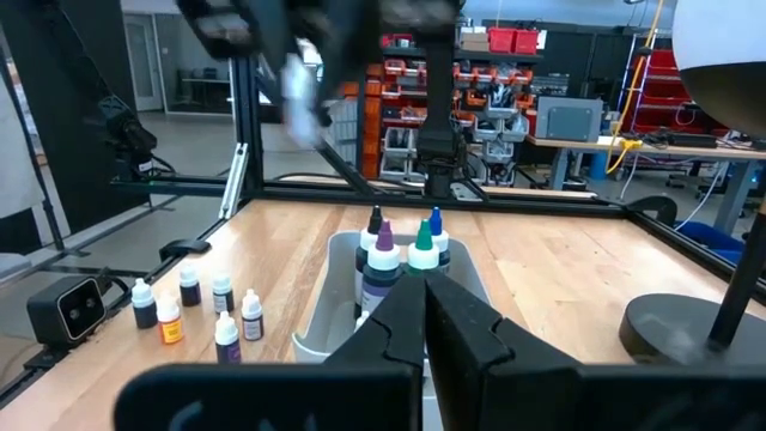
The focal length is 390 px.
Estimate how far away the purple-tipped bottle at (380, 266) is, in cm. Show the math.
Real size ≈ 3.0 cm
Edge pixels: (366, 263), (401, 272)
Size in the image = √((401 - 366)² + (272 - 263)²) = 36 px
Distance from the camera = focal length × real size / size in the image = 390 × 3.0 / 36 = 32.5 cm
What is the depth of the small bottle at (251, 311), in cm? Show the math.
Real size ≈ 4.8 cm
Edge pixels: (250, 290), (254, 340)
Size in the image = √((254 - 250)² + (340 - 290)²) = 50 px
Distance from the camera = focal length × real size / size in the image = 390 × 4.8 / 50 = 37.4 cm
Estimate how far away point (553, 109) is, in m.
2.17
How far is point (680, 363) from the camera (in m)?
0.32
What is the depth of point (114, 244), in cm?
245.3
